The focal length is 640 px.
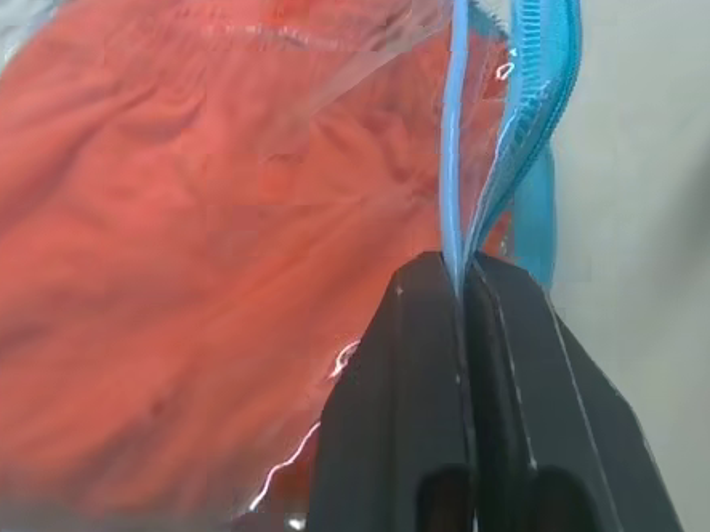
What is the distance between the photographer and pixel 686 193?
19.9cm

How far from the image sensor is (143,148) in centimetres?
18.3

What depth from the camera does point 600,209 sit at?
0.652 feet

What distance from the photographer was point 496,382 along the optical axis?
0.213 feet

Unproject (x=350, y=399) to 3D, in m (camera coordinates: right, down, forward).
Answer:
(0.000, 0.013, 0.065)

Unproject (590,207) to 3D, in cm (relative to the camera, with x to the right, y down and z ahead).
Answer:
(7.7, -1.9, 19.9)

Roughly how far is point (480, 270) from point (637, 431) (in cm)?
2.8

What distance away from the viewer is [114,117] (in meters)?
0.19

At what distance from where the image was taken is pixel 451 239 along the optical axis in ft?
0.30

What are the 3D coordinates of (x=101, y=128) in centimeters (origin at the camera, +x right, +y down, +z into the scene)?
(-7.4, -4.0, 18.9)

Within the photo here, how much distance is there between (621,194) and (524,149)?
0.12 meters

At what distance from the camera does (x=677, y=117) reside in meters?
0.22

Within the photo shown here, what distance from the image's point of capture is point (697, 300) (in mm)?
176

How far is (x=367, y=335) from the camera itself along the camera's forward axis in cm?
7.3

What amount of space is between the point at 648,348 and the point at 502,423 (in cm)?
12.6
